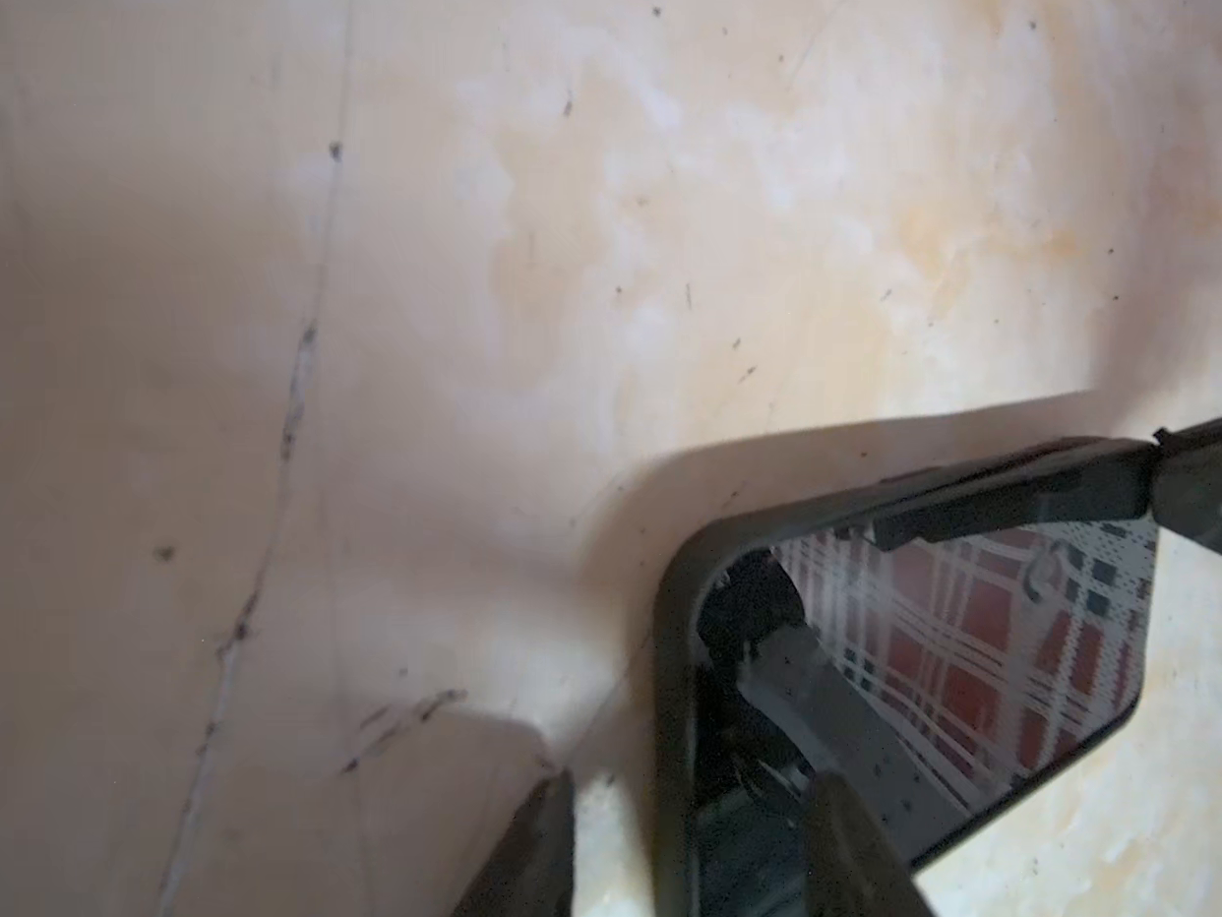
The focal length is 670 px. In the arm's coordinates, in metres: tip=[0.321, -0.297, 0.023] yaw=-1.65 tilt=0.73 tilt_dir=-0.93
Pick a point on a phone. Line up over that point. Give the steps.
Phone: at (901, 642)
Going straight down, the gripper lands at: (650, 794)
Offset right in the image ~ 0.052 m
Offset up in the image ~ 0.014 m
Image right, in the arm's axes = (cos(yaw), sin(yaw)) = (cos(-1.65), sin(-1.65)) = (-0.079, -0.997)
Image up, in the arm's axes = (-sin(yaw), cos(yaw)) = (0.997, -0.079)
Move = offset right * image right + offset up * image up = 0.052 * (-0.079, -0.997) + 0.014 * (0.997, -0.079) = (0.010, -0.053) m
Goal = tip + move = (0.321, -0.297) + (0.010, -0.053) = (0.331, -0.350) m
Distance to move = sqrt(0.010**2 + (-0.053)**2) = 0.054 m
Lined up to begin with (within 0.02 m)? 0.054 >= 0.02, so no
